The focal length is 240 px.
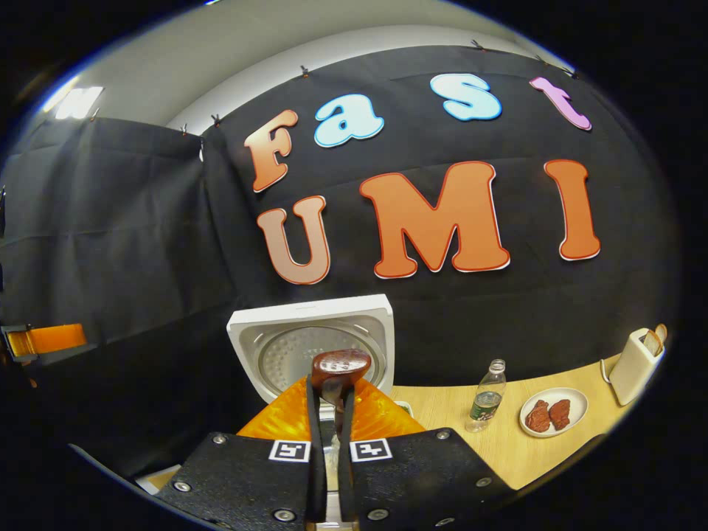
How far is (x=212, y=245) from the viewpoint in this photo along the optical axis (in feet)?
2.848

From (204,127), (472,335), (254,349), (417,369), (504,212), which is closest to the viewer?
(254,349)

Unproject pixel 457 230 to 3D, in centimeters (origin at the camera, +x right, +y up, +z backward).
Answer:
(26.5, 10.1, -55.6)

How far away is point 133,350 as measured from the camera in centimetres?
42.2

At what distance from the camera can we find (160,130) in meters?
0.674

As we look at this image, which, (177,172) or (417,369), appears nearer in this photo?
(417,369)

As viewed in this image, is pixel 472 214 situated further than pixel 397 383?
No

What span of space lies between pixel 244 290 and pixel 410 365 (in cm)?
73.0

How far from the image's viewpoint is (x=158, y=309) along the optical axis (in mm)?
556

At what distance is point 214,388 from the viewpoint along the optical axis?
0.646 meters

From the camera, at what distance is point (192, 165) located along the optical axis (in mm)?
856

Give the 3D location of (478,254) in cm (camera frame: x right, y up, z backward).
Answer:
(31.8, 3.4, -54.5)

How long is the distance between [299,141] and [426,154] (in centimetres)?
42.9

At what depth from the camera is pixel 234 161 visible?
0.833 m

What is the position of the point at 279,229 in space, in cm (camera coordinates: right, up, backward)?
(-25.5, 14.3, -78.5)

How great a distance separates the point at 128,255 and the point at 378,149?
2.844ft

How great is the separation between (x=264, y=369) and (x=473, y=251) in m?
0.547

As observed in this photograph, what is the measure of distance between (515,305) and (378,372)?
1.477 feet

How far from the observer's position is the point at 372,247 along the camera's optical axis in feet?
2.169

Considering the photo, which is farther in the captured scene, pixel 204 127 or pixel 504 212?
pixel 204 127

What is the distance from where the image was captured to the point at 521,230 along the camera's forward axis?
1.595 ft

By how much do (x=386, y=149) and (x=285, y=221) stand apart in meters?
0.425

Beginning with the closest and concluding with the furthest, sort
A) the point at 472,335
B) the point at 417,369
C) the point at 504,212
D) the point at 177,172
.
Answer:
the point at 504,212 → the point at 472,335 → the point at 417,369 → the point at 177,172
